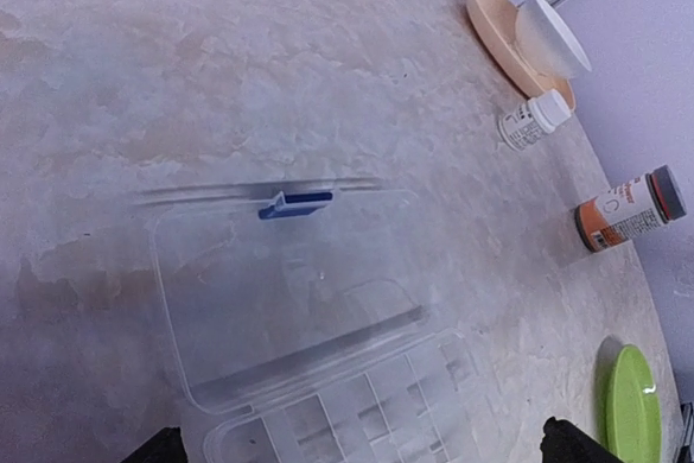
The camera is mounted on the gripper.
<question>Which direction, right or left, would a robot push the lid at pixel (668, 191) to get it to the small white bottle?</question>
<answer>Left</answer>
<question>Going by the picture alone, is the small white bottle up or down from the lid? One word.</question>
<answer>Up</answer>
